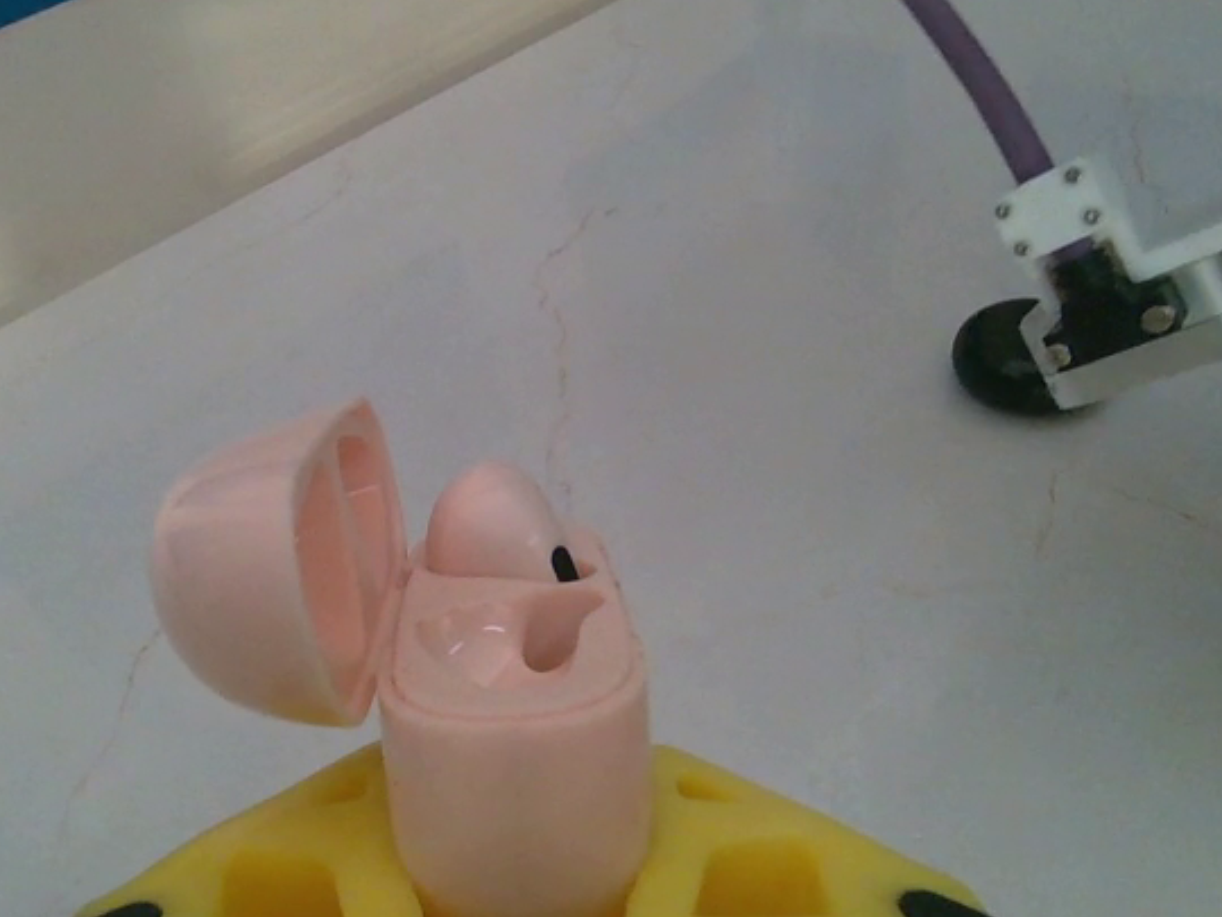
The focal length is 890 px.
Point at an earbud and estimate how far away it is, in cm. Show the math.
Position in the image: (494, 524)
Edge pixels: (430, 517), (561, 524)
Size in pixels = sqrt((561 - 430)^2 + (524 - 517)^2) = 131 px
Real size: about 1.3 cm
Depth = focal length * real size / size in pixels = 890 * 1.3 / 131 = 8.8 cm
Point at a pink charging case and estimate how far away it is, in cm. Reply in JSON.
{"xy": [297, 603], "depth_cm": 6.4}
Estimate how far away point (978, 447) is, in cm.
29.4
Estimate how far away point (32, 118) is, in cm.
49.2
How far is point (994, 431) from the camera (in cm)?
29.7
